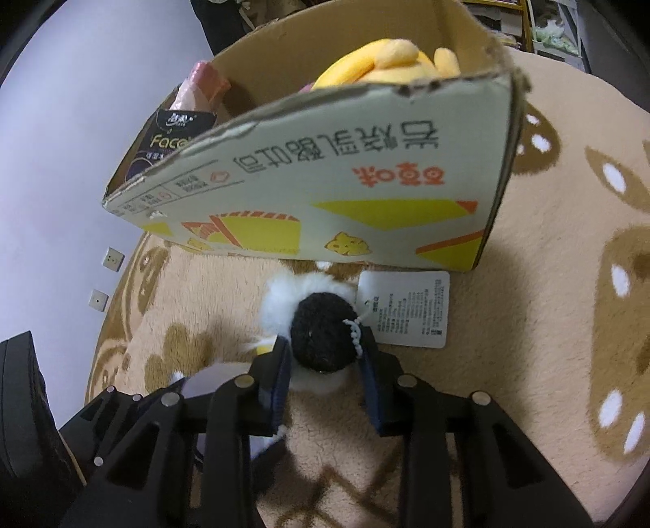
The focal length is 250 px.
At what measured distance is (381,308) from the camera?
0.129 metres

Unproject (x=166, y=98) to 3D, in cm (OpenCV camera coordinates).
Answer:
(-15.4, -16.7, 16.4)

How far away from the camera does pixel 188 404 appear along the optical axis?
0.064 m

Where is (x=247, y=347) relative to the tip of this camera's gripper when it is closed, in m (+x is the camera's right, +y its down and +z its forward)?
(-0.054, 0.017, 0.030)

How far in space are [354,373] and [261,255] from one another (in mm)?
100

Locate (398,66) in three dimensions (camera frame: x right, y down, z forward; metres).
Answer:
(0.033, -0.090, 0.081)

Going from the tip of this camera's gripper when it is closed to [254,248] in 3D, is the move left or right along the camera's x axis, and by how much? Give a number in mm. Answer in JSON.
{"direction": "left", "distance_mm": 47}

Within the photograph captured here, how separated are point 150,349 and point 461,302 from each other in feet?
0.897

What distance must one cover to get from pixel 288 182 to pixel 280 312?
0.059 meters

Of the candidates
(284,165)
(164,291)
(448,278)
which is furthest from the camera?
(164,291)

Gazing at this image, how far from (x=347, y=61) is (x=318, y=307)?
0.118 metres

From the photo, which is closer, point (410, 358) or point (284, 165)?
point (284, 165)

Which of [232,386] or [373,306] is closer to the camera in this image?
[232,386]

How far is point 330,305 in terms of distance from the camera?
0.368 ft

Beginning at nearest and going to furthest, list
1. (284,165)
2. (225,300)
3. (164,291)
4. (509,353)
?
(284,165)
(509,353)
(225,300)
(164,291)

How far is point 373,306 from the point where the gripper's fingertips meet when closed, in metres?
0.030

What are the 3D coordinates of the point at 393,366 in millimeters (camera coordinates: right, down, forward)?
(26, 37, 87)

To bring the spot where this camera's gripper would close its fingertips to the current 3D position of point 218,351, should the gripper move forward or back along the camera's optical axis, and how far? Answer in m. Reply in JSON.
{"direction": "forward", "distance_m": 0.040}

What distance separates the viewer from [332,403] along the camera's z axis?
0.124 meters

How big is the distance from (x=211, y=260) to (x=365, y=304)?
0.478ft

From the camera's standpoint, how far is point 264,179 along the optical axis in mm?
76

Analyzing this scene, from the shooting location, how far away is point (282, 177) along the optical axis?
0.073 m

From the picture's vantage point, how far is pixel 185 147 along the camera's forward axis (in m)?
0.061

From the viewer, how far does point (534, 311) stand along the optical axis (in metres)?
0.094

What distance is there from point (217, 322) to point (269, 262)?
0.064m

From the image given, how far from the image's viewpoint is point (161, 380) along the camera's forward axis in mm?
182
